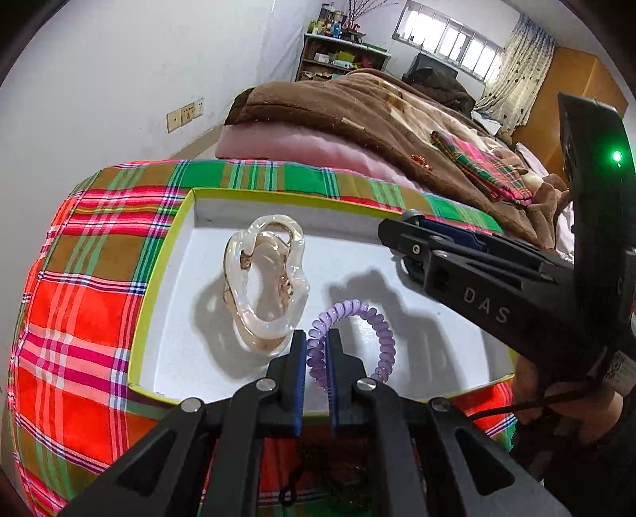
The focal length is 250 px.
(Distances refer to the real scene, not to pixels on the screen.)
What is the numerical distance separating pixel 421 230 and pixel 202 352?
15.2 centimetres

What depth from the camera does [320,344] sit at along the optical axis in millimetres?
123

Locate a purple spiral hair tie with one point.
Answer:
[378,330]

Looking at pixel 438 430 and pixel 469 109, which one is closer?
pixel 438 430

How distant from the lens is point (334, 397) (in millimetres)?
78

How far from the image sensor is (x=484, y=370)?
16.8 cm

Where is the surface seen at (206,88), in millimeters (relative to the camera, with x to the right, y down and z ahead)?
(-519, -892, 845)

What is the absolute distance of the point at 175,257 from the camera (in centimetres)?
15.2

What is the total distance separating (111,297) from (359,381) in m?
0.18

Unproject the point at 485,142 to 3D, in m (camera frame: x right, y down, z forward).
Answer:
(1.082, -0.826, 1.098)

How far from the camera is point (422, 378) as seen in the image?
15.5cm

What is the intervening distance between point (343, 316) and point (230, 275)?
0.216 ft

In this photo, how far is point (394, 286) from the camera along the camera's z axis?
7.69 inches

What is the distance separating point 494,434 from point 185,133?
133.8 centimetres

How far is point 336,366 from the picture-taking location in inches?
3.62

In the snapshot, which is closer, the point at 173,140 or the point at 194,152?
the point at 173,140

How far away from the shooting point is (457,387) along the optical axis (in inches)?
6.09

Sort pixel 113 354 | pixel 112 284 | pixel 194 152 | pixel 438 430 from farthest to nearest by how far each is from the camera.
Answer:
1. pixel 194 152
2. pixel 112 284
3. pixel 113 354
4. pixel 438 430
